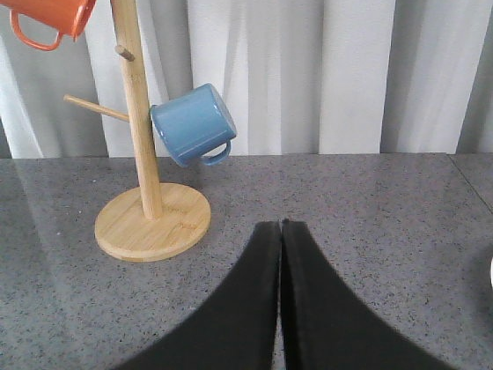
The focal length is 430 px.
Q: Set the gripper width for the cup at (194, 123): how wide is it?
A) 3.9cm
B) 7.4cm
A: B) 7.4cm
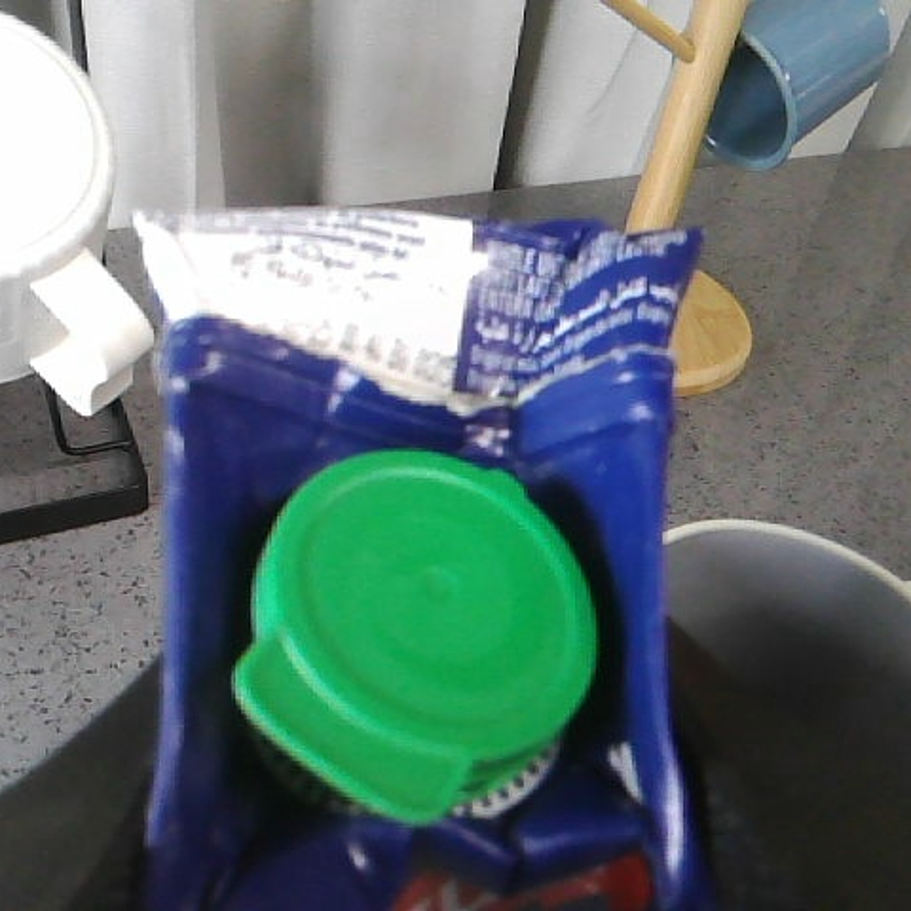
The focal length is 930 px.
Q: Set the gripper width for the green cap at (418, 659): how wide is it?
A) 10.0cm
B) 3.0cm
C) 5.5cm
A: B) 3.0cm
